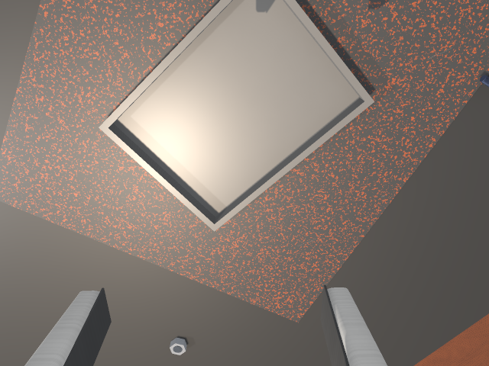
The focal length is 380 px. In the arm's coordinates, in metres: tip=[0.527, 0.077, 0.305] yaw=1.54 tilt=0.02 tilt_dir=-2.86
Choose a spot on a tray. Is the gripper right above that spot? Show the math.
Tray: at (237, 106)
Spot straight below the gripper: (233, 120)
Error right in the picture ≈ 0.004 m
Error up in the picture ≈ 0.012 m
Picture right, in the arm's axes = (cos(yaw), sin(yaw)) = (cos(1.54), sin(1.54)) = (0.031, 1.000)
Picture up, in the arm's axes = (-sin(yaw), cos(yaw)) = (-1.000, 0.031)
Move = error right · picture right + error up · picture up = 0.004 · (0.031, 1.000) + 0.012 · (-1.000, 0.031) = (-0.012, 0.004) m
New position = tip + move = (0.527, 0.077) + (-0.012, 0.004) = (0.515, 0.081) m
Length of the move = √((-0.012)² + 0.004²) = 0.013 m
Lined up (within 0.02 m)? 0.013 < 0.02, so yes
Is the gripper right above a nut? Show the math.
Nut: at (176, 344)
Spot straight below the gripper: (233, 120)
Error right in the picture ≈ -0.068 m
Error up in the picture ≈ -0.249 m
Picture right, in the arm's axes = (cos(yaw), sin(yaw)) = (cos(1.54), sin(1.54)) = (0.031, 1.000)
Picture up, in the arm's axes = (-sin(yaw), cos(yaw)) = (-1.000, 0.031)
Move = error right · picture right + error up · picture up = -0.068 · (0.031, 1.000) + (-0.249) · (-1.000, 0.031) = (0.247, -0.076) m
New position = tip + move = (0.527, 0.077) + (0.247, -0.076) = (0.774, 0.001) m
Length of the move = √(0.247² + (-0.076)²) = 0.258 m
Lined up (within 0.02 m)? 0.258 ≥ 0.02, so no
